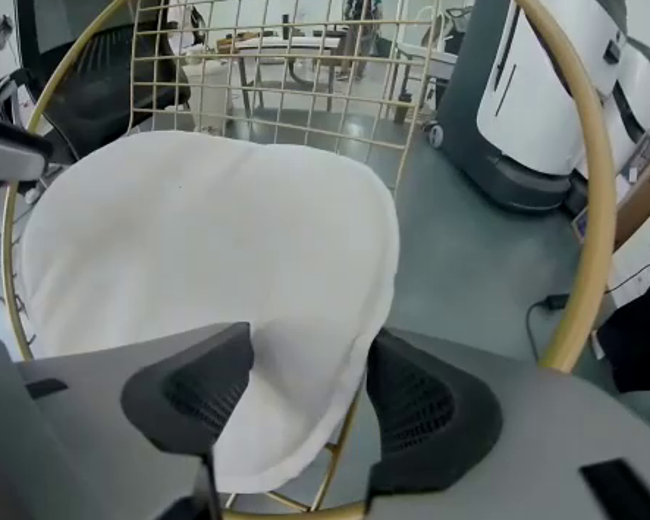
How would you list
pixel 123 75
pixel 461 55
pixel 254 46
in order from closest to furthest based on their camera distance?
pixel 123 75, pixel 461 55, pixel 254 46

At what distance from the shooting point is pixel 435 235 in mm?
758

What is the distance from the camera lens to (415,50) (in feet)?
3.612

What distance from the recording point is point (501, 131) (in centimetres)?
71.5

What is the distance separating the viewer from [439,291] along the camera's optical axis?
0.637 m

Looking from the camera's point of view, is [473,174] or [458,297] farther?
[473,174]

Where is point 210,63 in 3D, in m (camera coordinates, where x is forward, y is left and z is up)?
(0.832, 0.624, 1.059)

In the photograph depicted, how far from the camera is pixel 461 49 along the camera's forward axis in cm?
72.9

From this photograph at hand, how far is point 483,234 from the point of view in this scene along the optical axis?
30.71 inches

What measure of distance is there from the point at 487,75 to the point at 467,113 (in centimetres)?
21.1

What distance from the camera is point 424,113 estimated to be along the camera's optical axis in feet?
5.184

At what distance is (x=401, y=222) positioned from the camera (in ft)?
2.595

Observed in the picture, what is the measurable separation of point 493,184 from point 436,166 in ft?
0.990

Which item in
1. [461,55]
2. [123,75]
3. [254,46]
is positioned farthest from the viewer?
[254,46]

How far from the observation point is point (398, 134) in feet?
4.050

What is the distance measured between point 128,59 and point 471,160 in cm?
137.6

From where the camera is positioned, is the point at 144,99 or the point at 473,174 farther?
the point at 473,174

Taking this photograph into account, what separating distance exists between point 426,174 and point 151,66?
117.2 cm

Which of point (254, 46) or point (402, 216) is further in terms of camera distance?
point (254, 46)

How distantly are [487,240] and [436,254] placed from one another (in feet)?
0.872

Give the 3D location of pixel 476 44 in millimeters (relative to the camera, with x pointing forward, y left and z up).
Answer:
(634, -744, 948)

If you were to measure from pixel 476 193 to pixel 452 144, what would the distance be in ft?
1.002

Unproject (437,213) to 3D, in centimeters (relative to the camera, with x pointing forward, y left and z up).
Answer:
(82.5, -45.0, 17.1)
